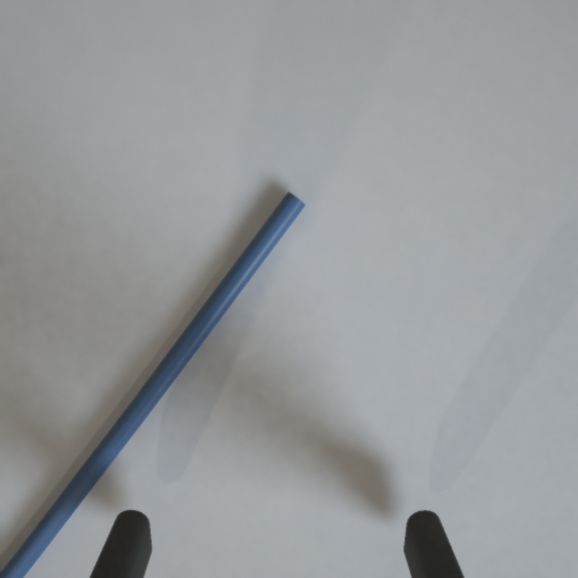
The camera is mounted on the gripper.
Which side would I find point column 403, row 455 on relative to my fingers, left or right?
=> right
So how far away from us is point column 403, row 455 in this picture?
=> approximately 0.147m
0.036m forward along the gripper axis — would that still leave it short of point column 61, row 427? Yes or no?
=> no
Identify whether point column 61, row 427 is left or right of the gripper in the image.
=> left
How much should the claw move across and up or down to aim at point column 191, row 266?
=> left by 0.027m, then up by 0.075m
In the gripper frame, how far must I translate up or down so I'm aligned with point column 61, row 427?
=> up by 0.025m
